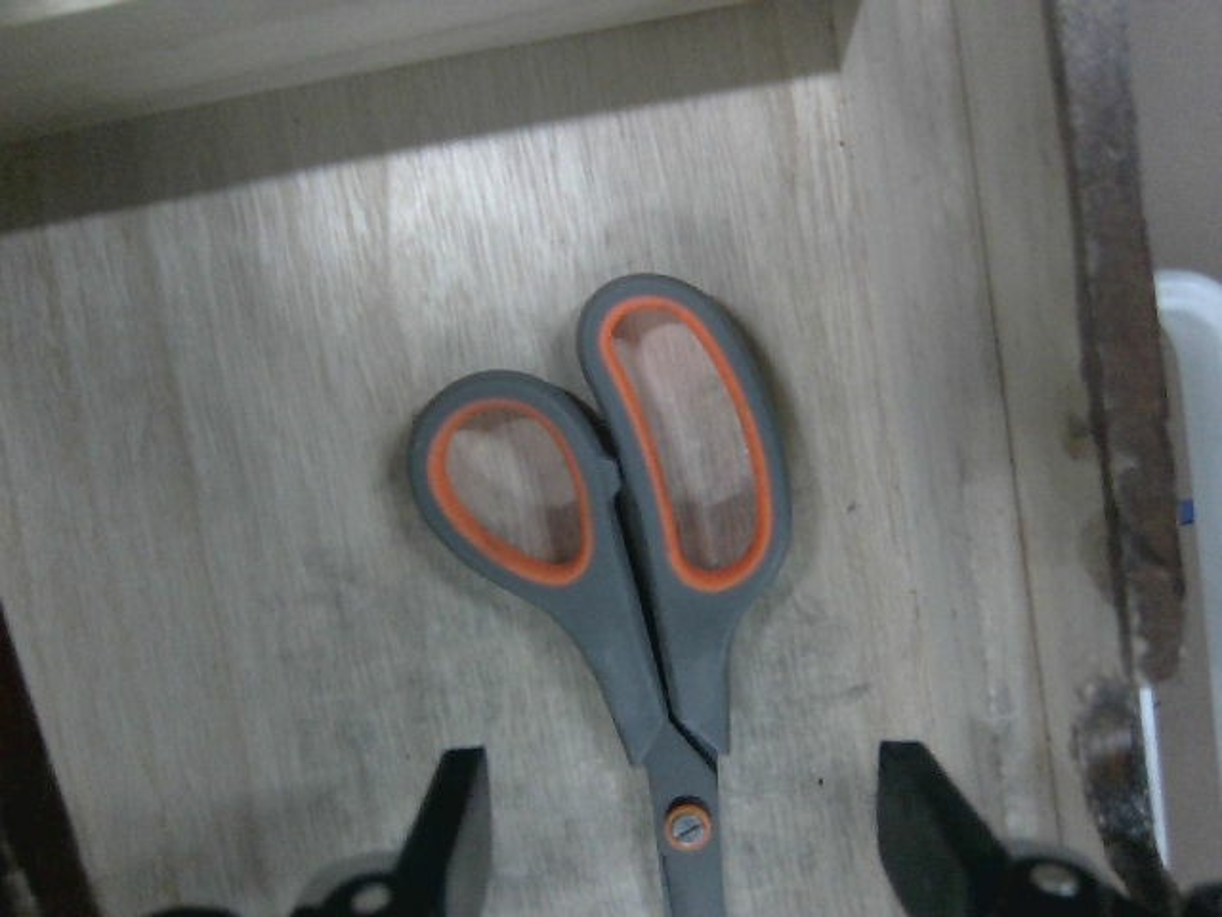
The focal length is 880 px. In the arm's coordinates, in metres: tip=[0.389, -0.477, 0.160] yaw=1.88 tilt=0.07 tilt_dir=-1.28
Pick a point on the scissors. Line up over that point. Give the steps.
Scissors: at (652, 610)
Where the gripper would land: (682, 714)
Error right in the picture ≈ -0.006 m
Error up in the picture ≈ 0.023 m
Picture right, in the arm's axes = (cos(yaw), sin(yaw)) = (cos(1.88), sin(1.88)) = (-0.304, 0.953)
Picture up, in the arm's axes = (-sin(yaw), cos(yaw)) = (-0.953, -0.304)
Move = error right × picture right + error up × picture up = -0.006 × (-0.304, 0.953) + 0.023 × (-0.953, -0.304) = (-0.020, -0.013) m
Target = tip + move = (0.389, -0.477) + (-0.020, -0.013) = (0.369, -0.490) m
Length of the move = √((-0.020)² + (-0.013)²) = 0.024 m
Lined up already (within 0.02 m)? 0.024 ≥ 0.02, so no
